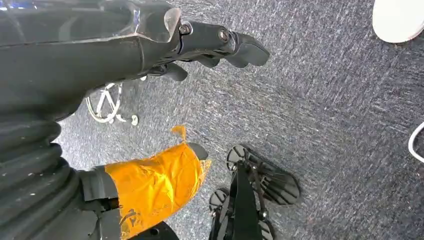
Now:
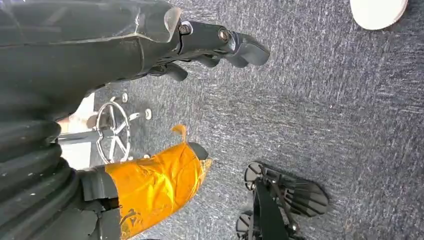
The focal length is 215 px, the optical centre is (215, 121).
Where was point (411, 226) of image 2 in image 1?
[365, 229]
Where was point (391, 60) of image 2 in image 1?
[394, 76]
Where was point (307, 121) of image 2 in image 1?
[299, 117]
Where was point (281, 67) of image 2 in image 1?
[287, 58]
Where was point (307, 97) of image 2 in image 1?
[305, 94]
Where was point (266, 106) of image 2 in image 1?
[263, 94]
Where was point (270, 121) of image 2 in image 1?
[263, 109]
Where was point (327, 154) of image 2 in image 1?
[310, 152]
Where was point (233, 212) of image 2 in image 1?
[210, 186]
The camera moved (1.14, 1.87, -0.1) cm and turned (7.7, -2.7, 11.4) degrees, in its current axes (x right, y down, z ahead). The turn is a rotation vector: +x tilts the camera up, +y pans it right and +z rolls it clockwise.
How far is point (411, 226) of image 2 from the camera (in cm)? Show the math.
In image 1: (365, 229)
Lens distortion: small
With the camera's turn undone = (365, 229) rotated by (-7.7, 2.7, -11.4) degrees = (416, 235)
Shift in y = 235 − 226 = 9 px, too small to triangulate
Depth by eye ≈ 45.2 cm
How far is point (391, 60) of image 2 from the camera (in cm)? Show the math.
In image 1: (394, 76)
Lens distortion: small
With the camera's turn undone = (394, 76) rotated by (-7.7, 2.7, -11.4) degrees = (396, 69)
Shift in y = 69 − 60 = 9 px, too small to triangulate
Depth by eye ≈ 45.5 cm
